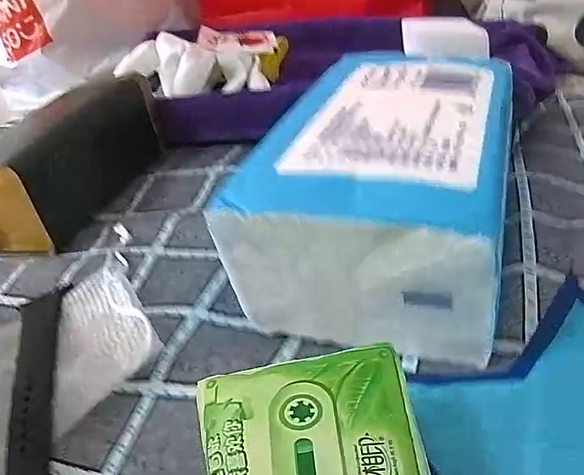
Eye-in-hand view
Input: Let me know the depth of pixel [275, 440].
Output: around 11.0 cm
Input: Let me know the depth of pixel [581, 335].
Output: around 16.2 cm
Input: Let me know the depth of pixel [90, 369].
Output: around 19.3 cm
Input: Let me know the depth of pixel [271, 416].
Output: around 11.5 cm
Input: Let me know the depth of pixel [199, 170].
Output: around 31.6 cm
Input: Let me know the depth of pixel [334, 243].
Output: around 15.3 cm
